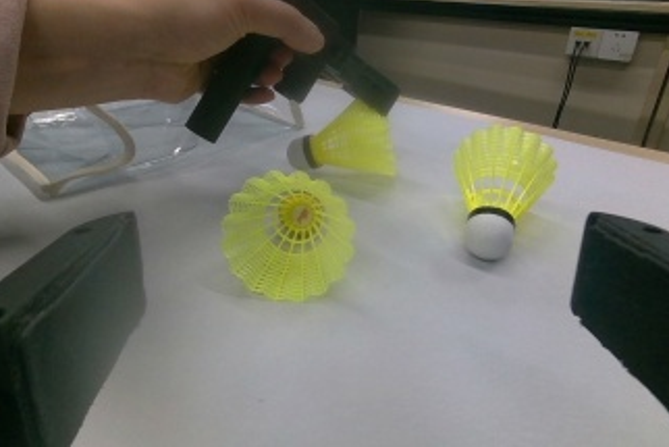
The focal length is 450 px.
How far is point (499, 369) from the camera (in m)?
0.187
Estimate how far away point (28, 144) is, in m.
0.423
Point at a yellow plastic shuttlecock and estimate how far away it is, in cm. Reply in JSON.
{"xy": [289, 225], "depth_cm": 26.0}
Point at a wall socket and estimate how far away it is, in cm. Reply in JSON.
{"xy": [609, 42], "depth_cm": 134.2}
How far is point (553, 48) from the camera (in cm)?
145.8
